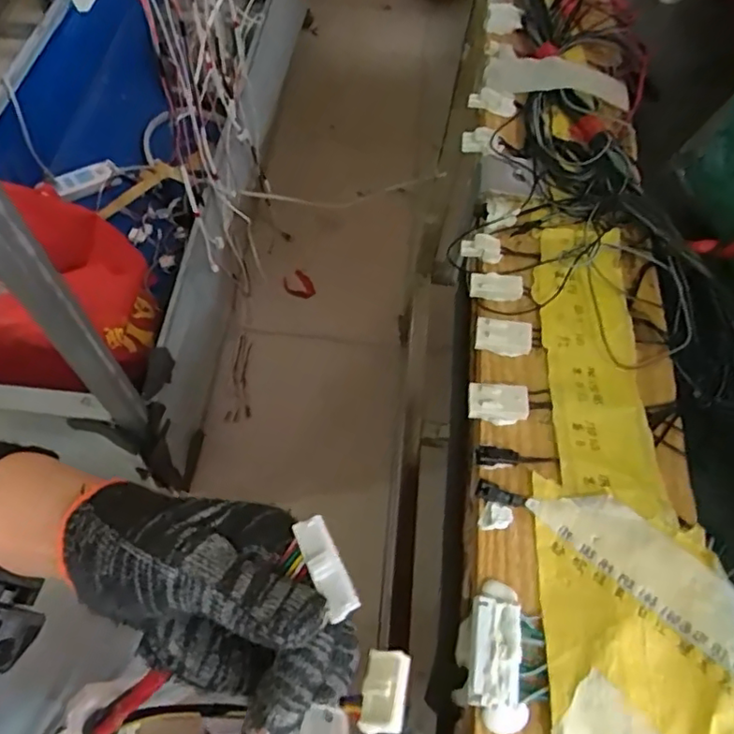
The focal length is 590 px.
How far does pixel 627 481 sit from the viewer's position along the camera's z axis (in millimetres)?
265

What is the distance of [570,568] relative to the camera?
248 mm

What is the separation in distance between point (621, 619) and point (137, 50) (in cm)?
155.9

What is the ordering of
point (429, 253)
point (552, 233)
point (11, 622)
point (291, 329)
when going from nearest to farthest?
point (11, 622)
point (552, 233)
point (429, 253)
point (291, 329)

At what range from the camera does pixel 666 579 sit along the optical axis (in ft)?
0.80

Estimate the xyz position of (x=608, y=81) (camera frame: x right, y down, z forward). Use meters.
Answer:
(0.168, -0.199, 0.409)

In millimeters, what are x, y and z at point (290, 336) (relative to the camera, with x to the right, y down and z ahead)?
(-161, -64, 1236)

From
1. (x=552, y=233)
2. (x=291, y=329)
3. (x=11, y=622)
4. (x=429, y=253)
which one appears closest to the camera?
(x=11, y=622)

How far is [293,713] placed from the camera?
0.19 meters

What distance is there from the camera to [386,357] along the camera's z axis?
3.931 ft

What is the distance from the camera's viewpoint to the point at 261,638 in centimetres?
20.3

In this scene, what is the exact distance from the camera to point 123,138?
144.3cm

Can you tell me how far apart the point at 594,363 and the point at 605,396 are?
0.02 meters

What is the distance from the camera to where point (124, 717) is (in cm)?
37.6

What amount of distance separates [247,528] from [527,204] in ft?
0.79

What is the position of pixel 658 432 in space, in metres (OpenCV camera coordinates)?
(0.141, 0.031, 0.283)

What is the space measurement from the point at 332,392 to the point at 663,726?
3.408ft

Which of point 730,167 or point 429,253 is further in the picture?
point 429,253

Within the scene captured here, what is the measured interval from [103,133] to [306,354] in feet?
2.67

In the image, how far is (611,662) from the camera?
0.23m

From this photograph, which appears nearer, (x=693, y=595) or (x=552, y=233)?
(x=693, y=595)

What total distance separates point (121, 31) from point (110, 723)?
59.58 inches
